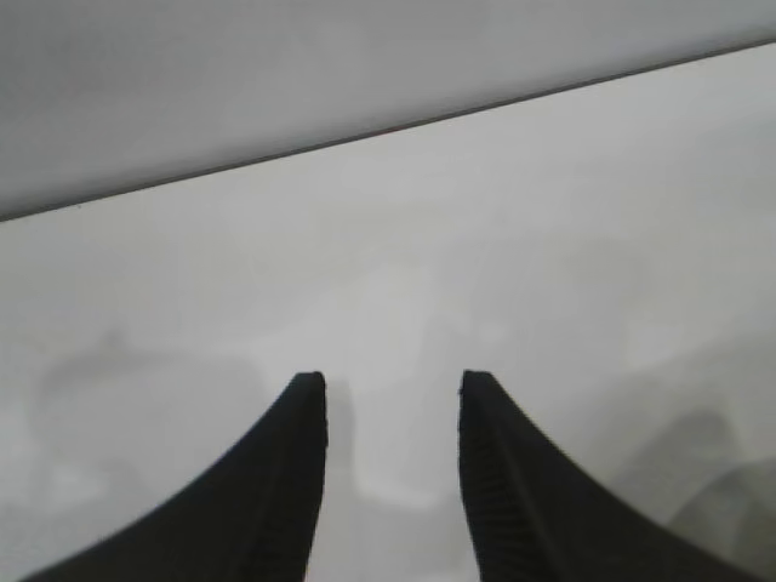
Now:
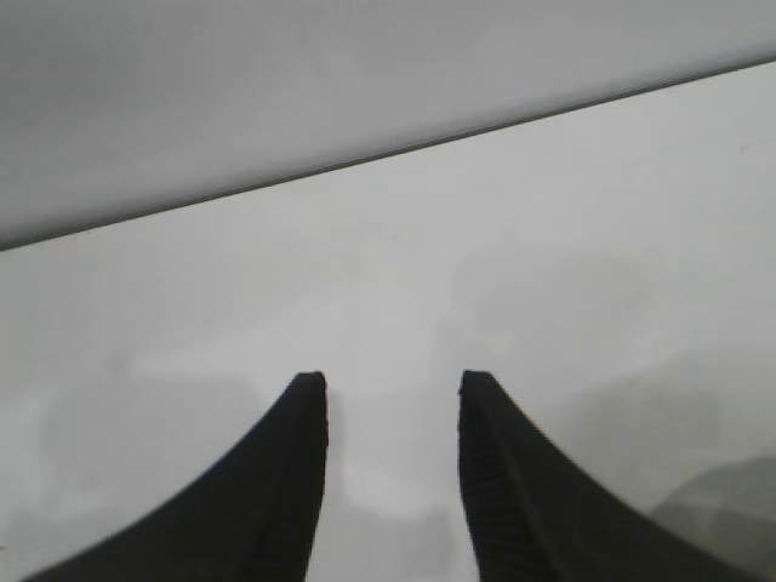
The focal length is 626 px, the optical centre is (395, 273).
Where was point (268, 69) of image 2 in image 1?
[262, 35]
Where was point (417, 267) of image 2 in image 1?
[421, 251]
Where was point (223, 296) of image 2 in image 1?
[215, 280]
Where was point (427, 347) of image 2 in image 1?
[431, 336]
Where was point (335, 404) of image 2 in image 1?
[333, 396]
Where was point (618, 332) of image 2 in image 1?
[633, 322]
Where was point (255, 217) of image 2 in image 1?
[249, 196]
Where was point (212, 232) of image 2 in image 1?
[203, 212]
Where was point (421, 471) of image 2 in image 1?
[424, 467]
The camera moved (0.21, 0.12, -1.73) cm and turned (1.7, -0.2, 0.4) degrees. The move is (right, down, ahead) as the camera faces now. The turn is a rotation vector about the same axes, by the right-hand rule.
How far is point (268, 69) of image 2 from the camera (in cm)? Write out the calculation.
In image 1: (262, 35)
Lens distortion: small
With the camera's turn undone = (262, 35) rotated by (-1.7, 0.2, -0.4) degrees = (264, 57)
Shift in y = 57 - 69 = -12 px
Pixels from centre = 57 - 273 = -216 px
Depth = (focal length * move down - pixels from centre * move ahead) / shift = (626 * 0.12 - (-216) * (-1.73)) / (-12) = (75.12 - 373.68) / (-12) = -298.56 / (-12) = 24.9 cm
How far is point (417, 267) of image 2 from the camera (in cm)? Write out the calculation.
In image 1: (421, 251)
Lens distortion: small
With the camera's turn undone = (421, 251) rotated by (-1.7, 0.2, -0.4) degrees = (423, 269)
Shift in x = 423 - 417 = 6 px, too small to triangulate
Depth ≈ 29.8 cm
